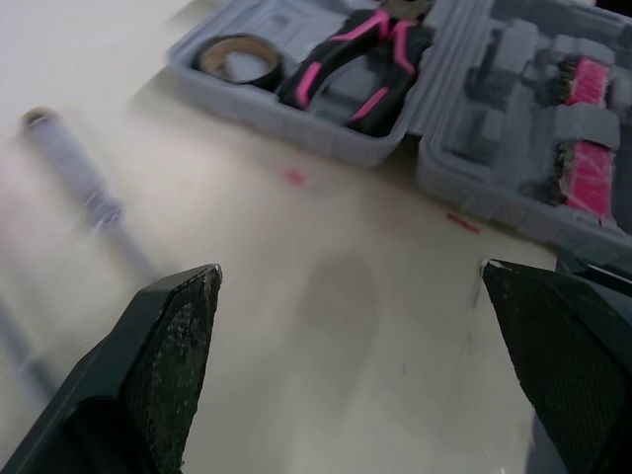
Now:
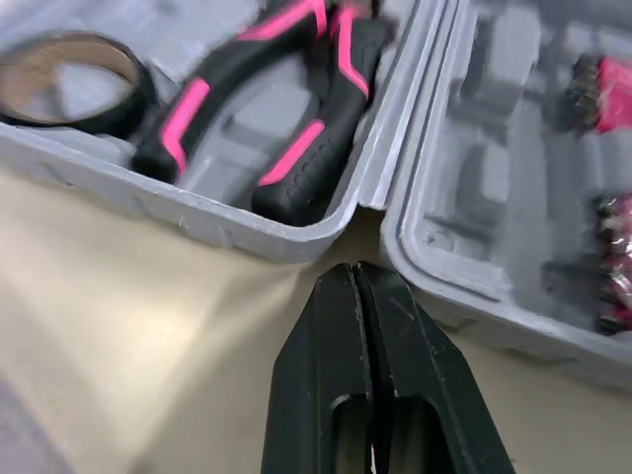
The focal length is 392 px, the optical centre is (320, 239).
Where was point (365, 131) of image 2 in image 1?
[411, 96]
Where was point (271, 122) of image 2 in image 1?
[352, 90]
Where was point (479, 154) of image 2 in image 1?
[483, 114]
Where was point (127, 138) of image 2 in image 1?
[273, 92]
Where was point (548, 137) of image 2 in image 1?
[536, 111]
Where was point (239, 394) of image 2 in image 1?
[337, 227]
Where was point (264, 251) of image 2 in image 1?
[350, 158]
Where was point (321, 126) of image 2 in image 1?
[386, 90]
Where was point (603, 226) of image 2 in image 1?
[560, 157]
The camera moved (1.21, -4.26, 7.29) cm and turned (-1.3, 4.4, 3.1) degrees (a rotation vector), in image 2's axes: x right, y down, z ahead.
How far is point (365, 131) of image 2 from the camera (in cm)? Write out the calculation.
Match in image 1: (411, 96)
Lens distortion: small
With the camera's turn undone = (411, 96) rotated by (1.3, -4.4, -3.1) degrees = (372, 84)
Parallax in y = 84 - 131 = -47 px
Pixels from centre = 84 - 239 = -155 px
Depth = (focal length × move down - pixels from centre × move ahead) / parallax = (392 × (-4.26) - (-155) × 7.29) / (-47) = (-1669.92 - (-1129.95)) / (-47) = -539.97 / (-47) = 11.5 cm
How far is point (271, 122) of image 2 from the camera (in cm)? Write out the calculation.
Match in image 1: (352, 90)
Lens distortion: small
With the camera's turn undone = (352, 90) rotated by (1.3, -4.4, -3.1) degrees = (314, 79)
Parallax in x = 314 - 271 = 43 px
Pixels from centre = 314 - 320 = -6 px
Depth = (focal length × move right - pixels from centre × move ahead) / parallax = (392 × 1.21 - (-6) × 7.29) / 43 = (474.32 - (-43.74)) / 43 = 518.06 / 43 = 12.0 cm
